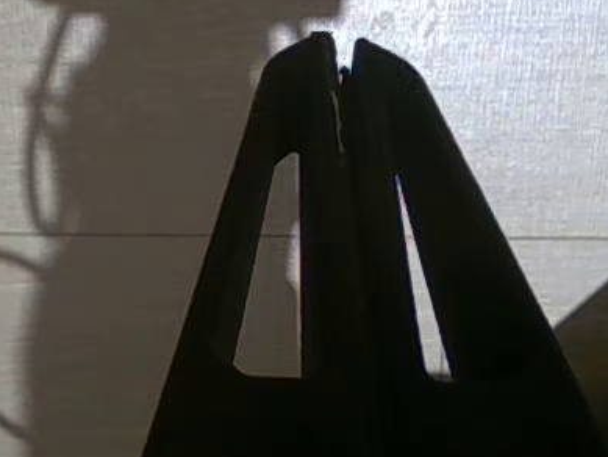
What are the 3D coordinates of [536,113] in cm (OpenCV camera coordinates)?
(11.3, -5.7, 50.3)

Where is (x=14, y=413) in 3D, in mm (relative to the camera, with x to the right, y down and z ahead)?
(-154, 97, 553)

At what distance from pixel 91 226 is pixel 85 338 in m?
0.062

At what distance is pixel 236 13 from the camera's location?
0.481 metres

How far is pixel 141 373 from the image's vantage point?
0.546m

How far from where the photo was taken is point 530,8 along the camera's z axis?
485 mm

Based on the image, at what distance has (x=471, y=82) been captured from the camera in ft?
1.628

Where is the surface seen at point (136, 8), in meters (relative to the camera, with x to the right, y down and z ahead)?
(-0.080, -0.105, 0.478)

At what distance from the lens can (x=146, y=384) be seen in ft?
1.800

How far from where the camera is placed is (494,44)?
19.31 inches

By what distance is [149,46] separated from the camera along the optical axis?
1.590 ft

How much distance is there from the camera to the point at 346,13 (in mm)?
483

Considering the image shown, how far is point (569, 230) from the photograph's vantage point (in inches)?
20.63
